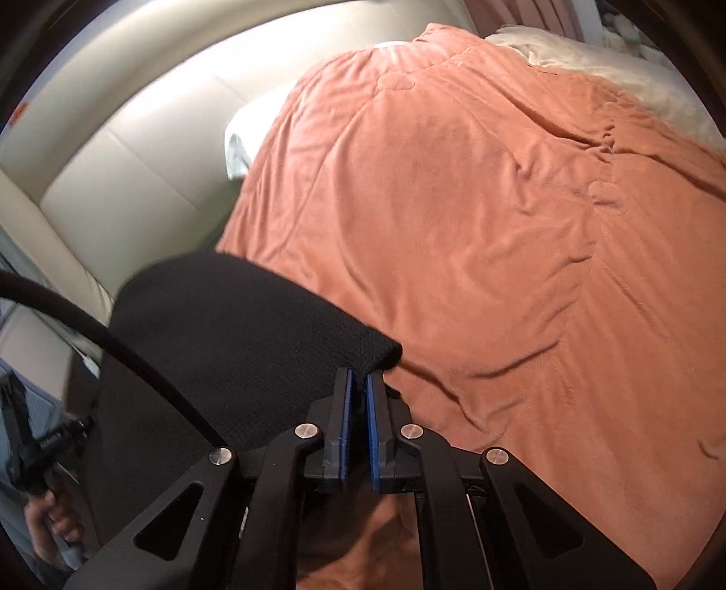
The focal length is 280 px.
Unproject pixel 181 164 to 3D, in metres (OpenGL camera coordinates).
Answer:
(-0.321, 0.262, -0.401)

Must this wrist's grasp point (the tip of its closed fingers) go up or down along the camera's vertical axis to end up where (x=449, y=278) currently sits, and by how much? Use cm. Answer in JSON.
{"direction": "up", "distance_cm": 6.6}

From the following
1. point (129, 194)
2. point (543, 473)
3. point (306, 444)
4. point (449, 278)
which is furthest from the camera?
point (129, 194)

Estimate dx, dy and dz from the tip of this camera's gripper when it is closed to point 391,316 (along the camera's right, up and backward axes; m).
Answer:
(0.026, 0.032, -0.121)

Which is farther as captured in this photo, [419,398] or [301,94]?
[301,94]

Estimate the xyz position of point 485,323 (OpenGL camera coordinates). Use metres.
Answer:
(0.106, -0.011, -0.231)

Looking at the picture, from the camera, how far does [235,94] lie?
1.314ft

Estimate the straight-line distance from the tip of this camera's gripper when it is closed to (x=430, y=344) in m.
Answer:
0.112

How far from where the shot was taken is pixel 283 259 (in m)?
0.350

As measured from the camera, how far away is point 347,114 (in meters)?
0.306

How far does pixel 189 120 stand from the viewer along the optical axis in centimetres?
37.6

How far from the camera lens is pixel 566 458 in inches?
5.82

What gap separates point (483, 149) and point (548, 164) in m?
0.094

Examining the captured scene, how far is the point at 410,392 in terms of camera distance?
0.212 meters

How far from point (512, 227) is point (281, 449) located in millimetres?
279

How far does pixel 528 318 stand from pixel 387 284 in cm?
13.5

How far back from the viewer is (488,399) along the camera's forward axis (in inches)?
7.67

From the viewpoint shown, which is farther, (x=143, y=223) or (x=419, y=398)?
(x=143, y=223)

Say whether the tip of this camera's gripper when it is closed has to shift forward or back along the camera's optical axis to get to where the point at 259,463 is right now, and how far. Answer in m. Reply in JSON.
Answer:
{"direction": "back", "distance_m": 0.061}

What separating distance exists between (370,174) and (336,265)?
0.114 meters

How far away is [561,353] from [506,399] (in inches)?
2.73

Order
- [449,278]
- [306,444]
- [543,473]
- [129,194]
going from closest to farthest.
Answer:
[306,444] < [543,473] < [449,278] < [129,194]

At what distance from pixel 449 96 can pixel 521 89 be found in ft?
0.631

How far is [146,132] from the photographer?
341mm

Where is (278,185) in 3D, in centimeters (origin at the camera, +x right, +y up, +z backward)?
(-11.5, 17.5, -36.9)

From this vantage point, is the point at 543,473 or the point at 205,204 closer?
the point at 543,473

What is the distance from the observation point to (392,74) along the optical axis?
1.014ft
